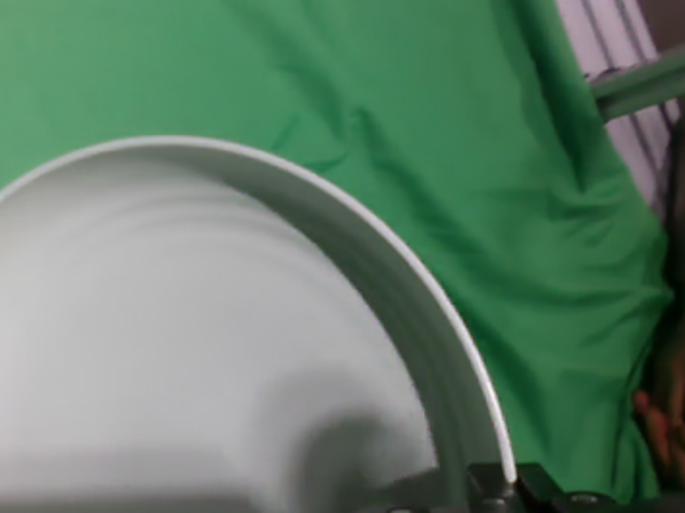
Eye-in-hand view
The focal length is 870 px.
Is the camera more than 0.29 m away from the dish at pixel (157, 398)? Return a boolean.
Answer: False
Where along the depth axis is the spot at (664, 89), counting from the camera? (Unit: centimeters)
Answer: Depth: 63.9 cm.
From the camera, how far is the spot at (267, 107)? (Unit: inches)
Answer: The camera is 22.0 in from the spot at (267, 107).
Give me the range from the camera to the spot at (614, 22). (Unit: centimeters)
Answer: It's 78.6 cm away.
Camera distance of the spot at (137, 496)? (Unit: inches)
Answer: 8.3 in.
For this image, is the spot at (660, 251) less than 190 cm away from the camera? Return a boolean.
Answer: True
